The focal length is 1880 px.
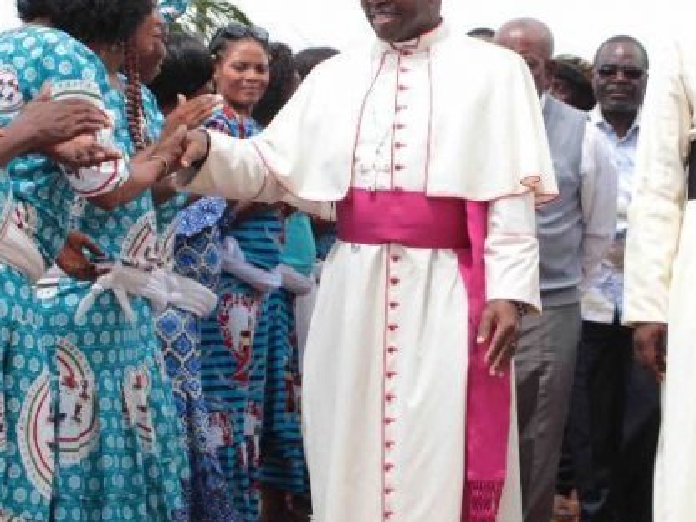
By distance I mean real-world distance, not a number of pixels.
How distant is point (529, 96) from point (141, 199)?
1.49 metres

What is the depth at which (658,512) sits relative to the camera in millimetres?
6411

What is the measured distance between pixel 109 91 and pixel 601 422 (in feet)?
14.6

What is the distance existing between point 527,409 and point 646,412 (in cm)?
144

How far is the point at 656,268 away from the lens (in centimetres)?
650

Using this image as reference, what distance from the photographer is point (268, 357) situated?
10.2 meters

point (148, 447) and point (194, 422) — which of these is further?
point (194, 422)

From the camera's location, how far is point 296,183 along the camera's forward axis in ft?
23.1

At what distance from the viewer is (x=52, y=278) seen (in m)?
6.82

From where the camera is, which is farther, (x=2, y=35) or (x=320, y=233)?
(x=320, y=233)

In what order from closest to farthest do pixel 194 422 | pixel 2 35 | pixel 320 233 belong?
pixel 2 35 < pixel 194 422 < pixel 320 233

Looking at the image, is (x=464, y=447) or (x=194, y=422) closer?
(x=464, y=447)

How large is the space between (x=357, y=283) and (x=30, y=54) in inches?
57.1

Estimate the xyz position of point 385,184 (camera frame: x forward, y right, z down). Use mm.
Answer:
(6878, 138, -278)

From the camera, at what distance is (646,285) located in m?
6.49

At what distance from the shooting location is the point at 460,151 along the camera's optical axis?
6.83 metres

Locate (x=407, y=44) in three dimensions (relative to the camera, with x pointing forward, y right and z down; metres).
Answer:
(7.06, 0.22, -0.81)

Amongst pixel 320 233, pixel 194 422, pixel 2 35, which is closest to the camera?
pixel 2 35

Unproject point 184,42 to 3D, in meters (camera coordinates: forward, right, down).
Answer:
(8.87, -0.77, -1.03)

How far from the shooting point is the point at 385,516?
6.75m

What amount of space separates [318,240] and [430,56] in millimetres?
5030

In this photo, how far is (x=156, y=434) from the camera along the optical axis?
718 centimetres

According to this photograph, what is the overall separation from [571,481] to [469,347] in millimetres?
5908
